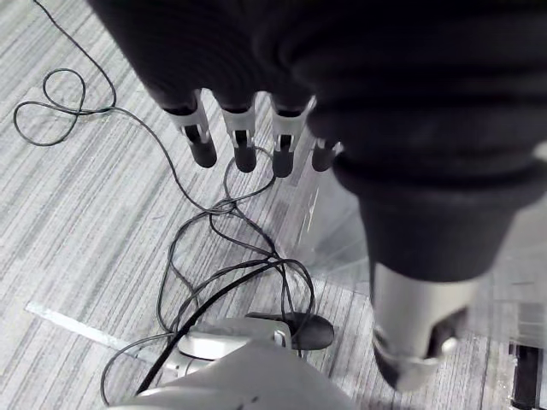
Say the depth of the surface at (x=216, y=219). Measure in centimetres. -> Looks like 59.7 centimetres.
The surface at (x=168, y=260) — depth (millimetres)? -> About 559 millimetres from the camera.
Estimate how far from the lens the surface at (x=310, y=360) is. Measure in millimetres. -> 520 millimetres from the camera.
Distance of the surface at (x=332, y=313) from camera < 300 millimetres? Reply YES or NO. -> NO
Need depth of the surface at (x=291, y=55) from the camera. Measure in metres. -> Somewhere near 0.057 metres.
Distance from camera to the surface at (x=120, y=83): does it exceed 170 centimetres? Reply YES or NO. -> NO
